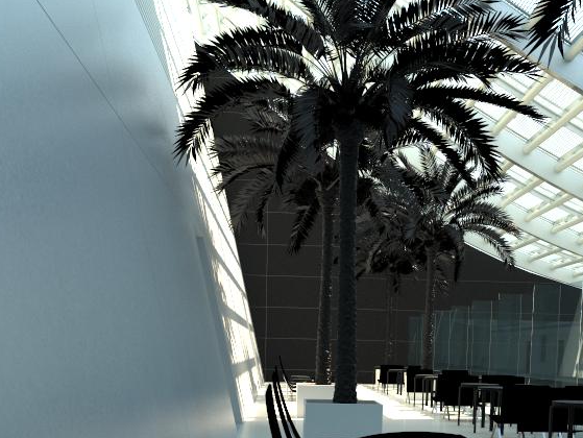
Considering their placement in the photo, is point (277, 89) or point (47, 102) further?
point (277, 89)

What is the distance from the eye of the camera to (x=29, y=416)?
10.6 ft

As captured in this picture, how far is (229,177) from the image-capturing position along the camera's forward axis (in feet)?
62.3

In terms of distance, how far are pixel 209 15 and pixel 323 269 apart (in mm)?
18652

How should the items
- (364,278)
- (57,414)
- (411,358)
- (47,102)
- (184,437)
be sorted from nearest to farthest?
(57,414) < (47,102) < (184,437) < (411,358) < (364,278)

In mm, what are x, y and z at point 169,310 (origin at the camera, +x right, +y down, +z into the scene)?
(-1122, 820, 8449)

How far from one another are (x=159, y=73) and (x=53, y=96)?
8952mm

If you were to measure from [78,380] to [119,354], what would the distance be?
3.94 feet

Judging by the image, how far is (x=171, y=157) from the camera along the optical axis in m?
12.9

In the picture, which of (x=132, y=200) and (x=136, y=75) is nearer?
(x=132, y=200)

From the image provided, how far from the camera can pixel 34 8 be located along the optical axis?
541 cm

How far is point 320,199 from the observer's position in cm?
1828

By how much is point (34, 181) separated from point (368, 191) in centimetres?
1393

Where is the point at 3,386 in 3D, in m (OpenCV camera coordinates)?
(-0.97, 0.55, 3.04)

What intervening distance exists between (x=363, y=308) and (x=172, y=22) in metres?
17.2

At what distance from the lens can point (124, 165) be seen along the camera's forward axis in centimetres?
768

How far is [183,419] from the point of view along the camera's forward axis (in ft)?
24.8

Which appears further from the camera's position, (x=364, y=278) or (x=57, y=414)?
(x=364, y=278)

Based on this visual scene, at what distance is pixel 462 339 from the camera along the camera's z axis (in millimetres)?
25684

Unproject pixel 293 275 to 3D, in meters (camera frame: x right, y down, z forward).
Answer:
(0.07, 2.22, 36.93)

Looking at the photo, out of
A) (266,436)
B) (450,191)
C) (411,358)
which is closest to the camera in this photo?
(266,436)

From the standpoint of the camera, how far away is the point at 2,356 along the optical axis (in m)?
3.12

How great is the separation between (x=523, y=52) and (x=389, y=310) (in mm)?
16137
